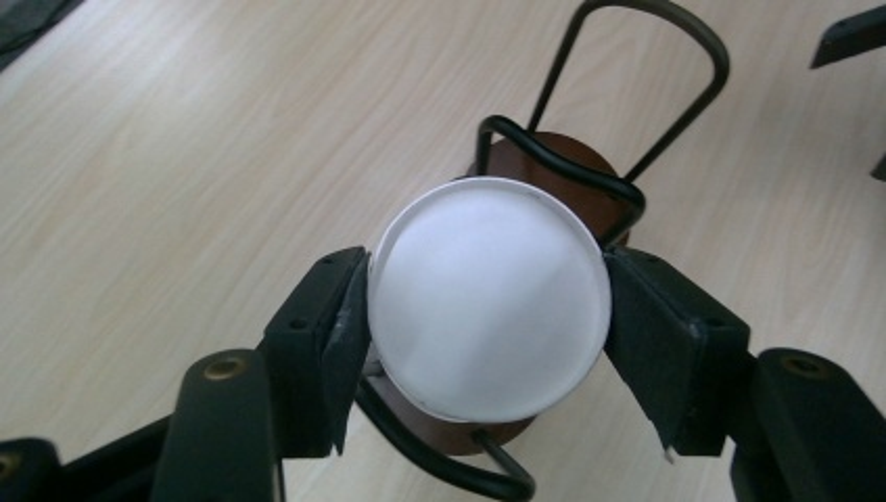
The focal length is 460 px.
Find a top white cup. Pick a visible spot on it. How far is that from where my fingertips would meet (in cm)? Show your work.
Where the fingertips would meet: pixel (482, 281), depth ≈ 11.4 cm
Top white cup: pixel (487, 300), depth ≈ 9.2 cm
Forward = object depth - fingertip depth = 9.2 - 11.4 = -2.2 cm
Right of the fingertips ≈ -0.1 cm
Down from the fingertips ≈ 0.2 cm
Straight-line distance = √(forward² + right² + down²) = √((-2.2)² + (-0.1)² + 0.2²) = 2.2 cm
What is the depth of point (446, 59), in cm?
32.3
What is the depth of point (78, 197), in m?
0.28
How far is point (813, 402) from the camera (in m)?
0.06
